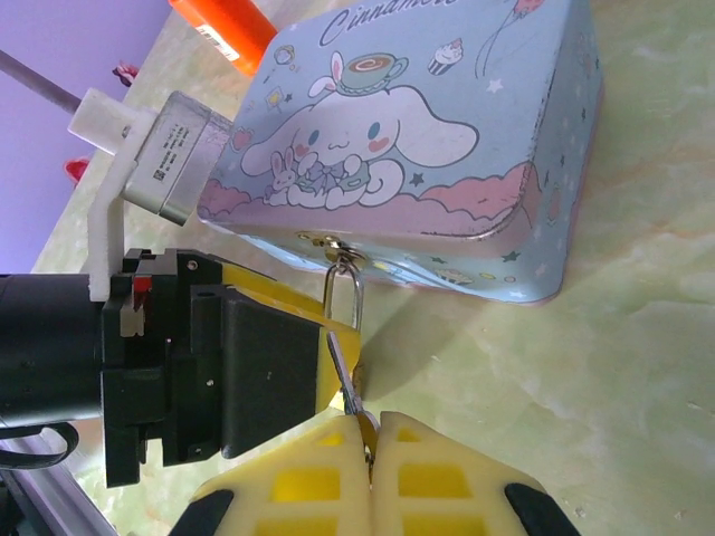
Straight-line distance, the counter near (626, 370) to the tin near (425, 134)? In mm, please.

116

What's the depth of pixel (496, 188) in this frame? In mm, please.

136

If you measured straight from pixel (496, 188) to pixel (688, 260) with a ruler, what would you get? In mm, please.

90

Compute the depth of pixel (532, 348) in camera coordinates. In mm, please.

183

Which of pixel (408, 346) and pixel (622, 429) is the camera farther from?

pixel (408, 346)

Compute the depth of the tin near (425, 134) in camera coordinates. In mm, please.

162

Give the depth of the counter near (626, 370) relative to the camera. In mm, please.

162

